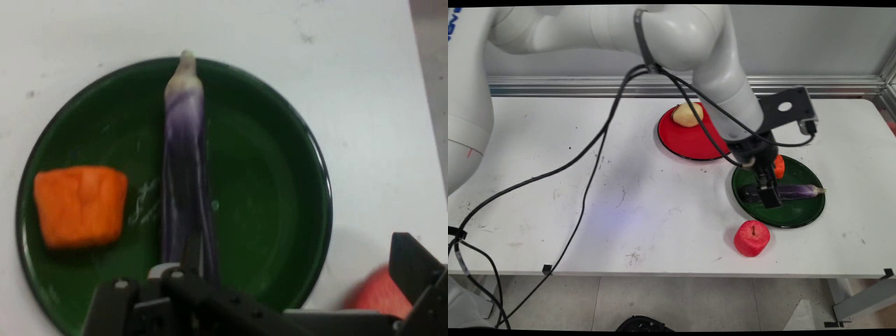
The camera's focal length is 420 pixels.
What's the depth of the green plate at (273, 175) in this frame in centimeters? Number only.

31.4

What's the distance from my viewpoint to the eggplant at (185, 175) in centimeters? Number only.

29.4

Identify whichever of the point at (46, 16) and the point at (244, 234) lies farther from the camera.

point at (46, 16)

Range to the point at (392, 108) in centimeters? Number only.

33.0

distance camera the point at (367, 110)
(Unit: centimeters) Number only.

33.1

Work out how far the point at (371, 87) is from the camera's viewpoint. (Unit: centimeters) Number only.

33.5

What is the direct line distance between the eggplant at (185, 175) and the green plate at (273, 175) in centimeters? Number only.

6.7

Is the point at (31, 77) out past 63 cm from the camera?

No.

